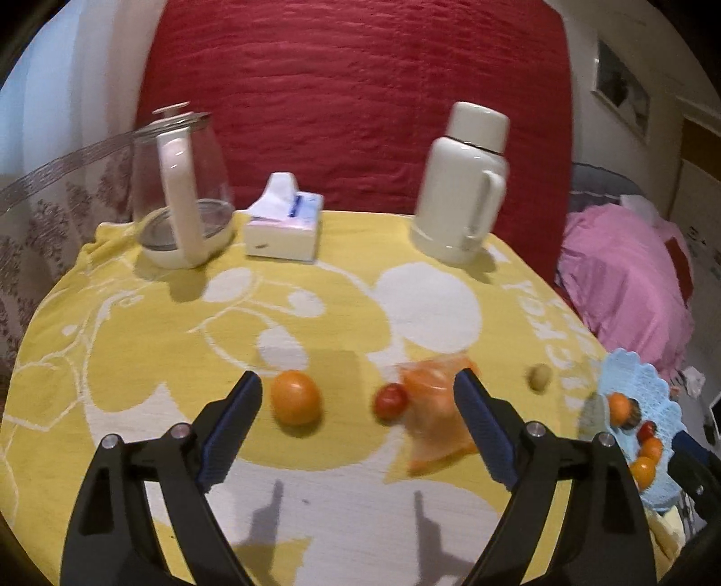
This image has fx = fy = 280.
the spot at (215, 86) camera depth (metres) ... 0.588
the spot at (577, 282) z-depth (metres) ... 1.006
Distance (the spot at (411, 449), the spot at (215, 86)) (metres) ... 0.995
